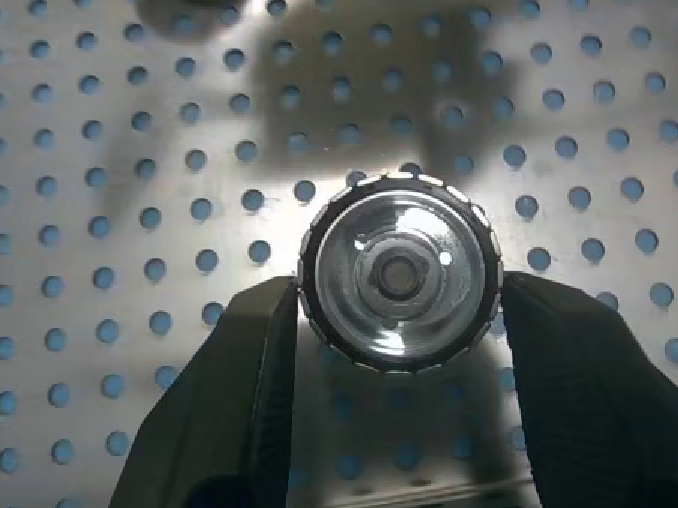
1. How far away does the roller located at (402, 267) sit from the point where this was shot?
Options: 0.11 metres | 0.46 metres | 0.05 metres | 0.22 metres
0.11 metres
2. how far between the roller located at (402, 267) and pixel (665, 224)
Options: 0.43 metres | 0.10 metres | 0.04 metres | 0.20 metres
0.10 metres
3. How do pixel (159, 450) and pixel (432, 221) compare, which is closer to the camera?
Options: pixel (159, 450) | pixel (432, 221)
pixel (159, 450)
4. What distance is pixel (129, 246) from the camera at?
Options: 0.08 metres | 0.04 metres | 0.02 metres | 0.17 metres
0.17 metres
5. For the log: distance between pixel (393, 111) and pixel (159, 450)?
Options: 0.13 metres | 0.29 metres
0.13 metres
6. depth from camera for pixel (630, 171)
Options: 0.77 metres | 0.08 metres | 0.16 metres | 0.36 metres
0.16 metres
